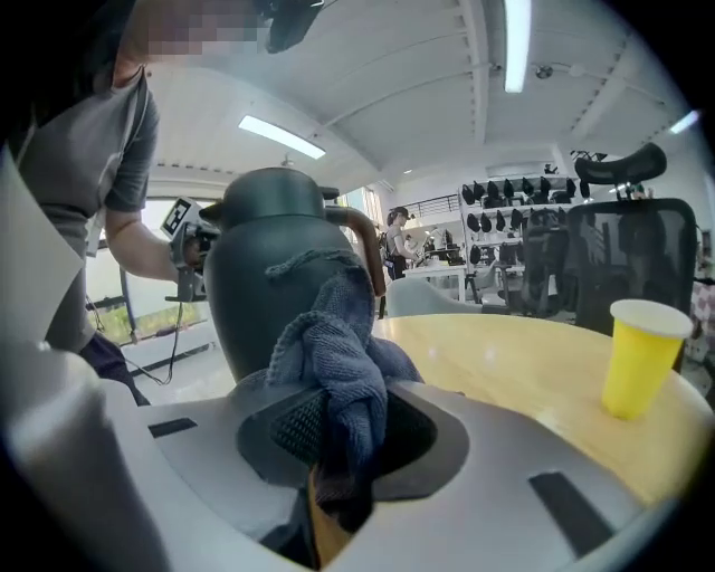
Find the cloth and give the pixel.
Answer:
(341,359)

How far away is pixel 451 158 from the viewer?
2.35 metres

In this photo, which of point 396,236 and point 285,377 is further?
point 396,236

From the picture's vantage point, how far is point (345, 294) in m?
0.09

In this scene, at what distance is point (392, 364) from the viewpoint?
9.7 centimetres

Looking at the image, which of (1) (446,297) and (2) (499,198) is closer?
(1) (446,297)

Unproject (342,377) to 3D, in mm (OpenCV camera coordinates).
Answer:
(-6, 37, 70)

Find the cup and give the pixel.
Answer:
(639,359)

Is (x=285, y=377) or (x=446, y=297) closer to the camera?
(x=285, y=377)

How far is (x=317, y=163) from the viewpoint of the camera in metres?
2.65

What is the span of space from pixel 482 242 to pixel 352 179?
2803mm

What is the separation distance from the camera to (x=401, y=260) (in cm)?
194.4

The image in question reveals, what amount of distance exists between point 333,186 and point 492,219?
320.6 cm

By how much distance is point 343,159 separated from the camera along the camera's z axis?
262.2 centimetres

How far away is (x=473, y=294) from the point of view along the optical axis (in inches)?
59.43

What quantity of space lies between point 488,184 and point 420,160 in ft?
4.86

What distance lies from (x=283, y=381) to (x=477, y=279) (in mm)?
1856

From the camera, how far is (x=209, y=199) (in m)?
2.31

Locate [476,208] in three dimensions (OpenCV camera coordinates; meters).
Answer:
(1.681, -1.190, 1.914)
